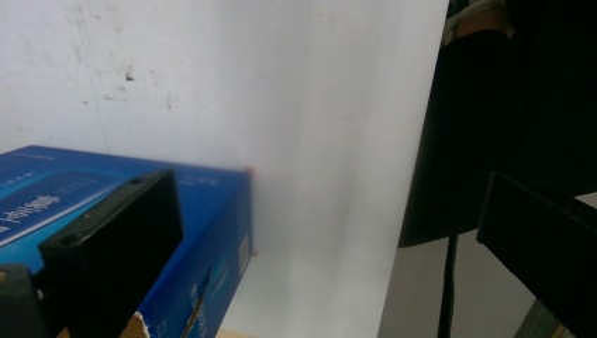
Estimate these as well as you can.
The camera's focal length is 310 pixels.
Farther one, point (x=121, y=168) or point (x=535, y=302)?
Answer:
point (x=535, y=302)
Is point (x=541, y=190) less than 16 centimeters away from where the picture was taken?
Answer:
yes
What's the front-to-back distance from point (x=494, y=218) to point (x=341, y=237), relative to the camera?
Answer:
21.1 centimeters
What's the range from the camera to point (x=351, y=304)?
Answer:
33.0 centimeters
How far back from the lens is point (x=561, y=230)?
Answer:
6.8 centimeters
